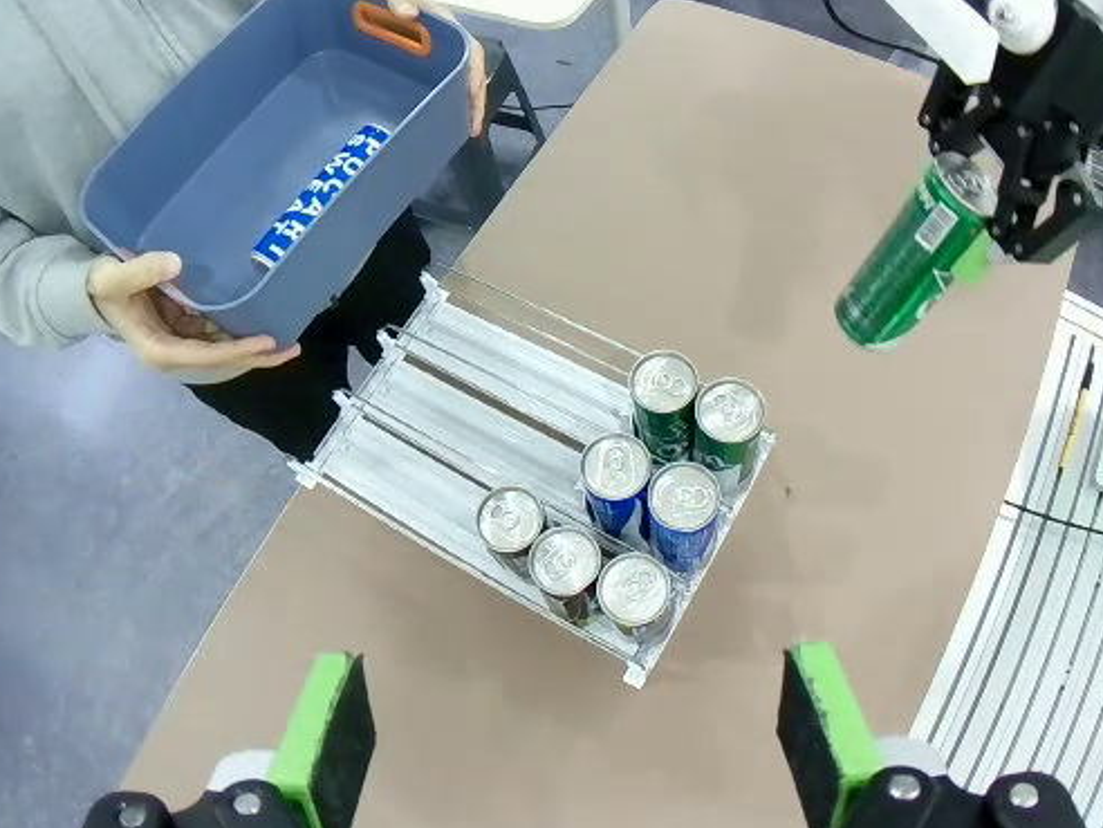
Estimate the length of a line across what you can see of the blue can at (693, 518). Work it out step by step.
True span ≈ 4.7 cm
Opposite edges: (651, 518), (718, 518)
Span in the image = 718 − 651 = 67 px
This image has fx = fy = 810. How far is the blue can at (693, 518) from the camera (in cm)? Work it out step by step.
Depth = focal length × true span / span in the image = 810 × 4.7 / 67 = 56.8 cm
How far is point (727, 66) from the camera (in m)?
0.914
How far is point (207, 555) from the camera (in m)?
1.710
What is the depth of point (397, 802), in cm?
62.6
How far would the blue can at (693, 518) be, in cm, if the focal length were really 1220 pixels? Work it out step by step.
Depth = focal length × true span / span in the image = 1220 × 4.7 / 67 = 85.6 cm
